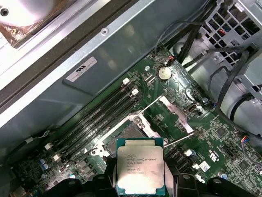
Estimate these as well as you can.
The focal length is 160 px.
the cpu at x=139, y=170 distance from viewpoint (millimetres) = 146
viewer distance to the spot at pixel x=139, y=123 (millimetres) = 244
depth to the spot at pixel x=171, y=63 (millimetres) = 252
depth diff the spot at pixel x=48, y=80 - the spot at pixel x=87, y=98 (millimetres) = -127
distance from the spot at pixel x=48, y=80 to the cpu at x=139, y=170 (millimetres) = 106
